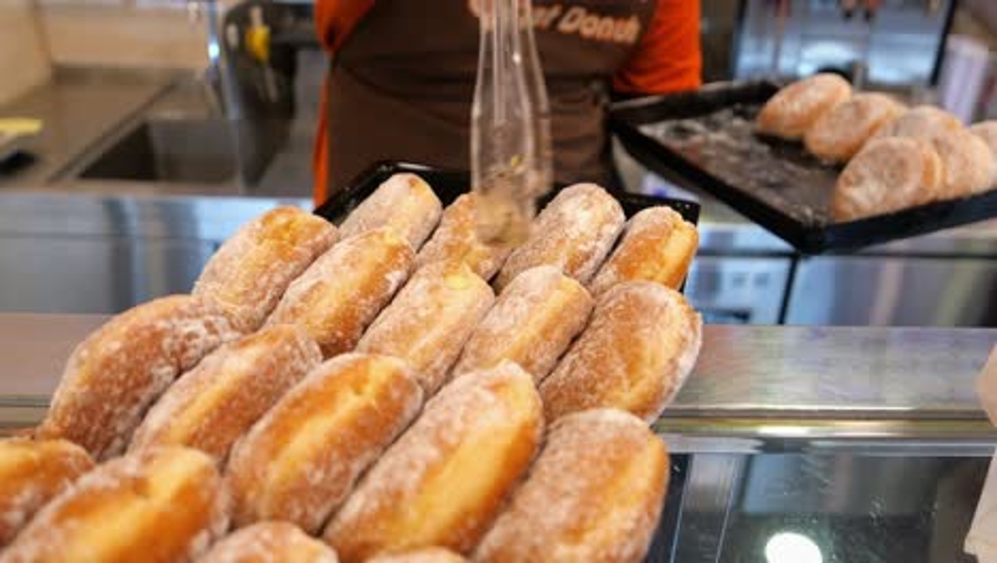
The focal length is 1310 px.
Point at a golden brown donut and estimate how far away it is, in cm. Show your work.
Position in the image: (131, 370)
Edges: (41, 438), (207, 301)
Size in the image = sqrt((207 - 41)**2 + (438 - 301)**2) = 215 px
Real size ~ 10.4 cm
Distance = focal length * real size / size in the image = 1310 * 10.4 / 215 = 63.4 cm
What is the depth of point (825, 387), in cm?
74.9
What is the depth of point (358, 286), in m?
0.704
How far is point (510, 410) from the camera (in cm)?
61.0
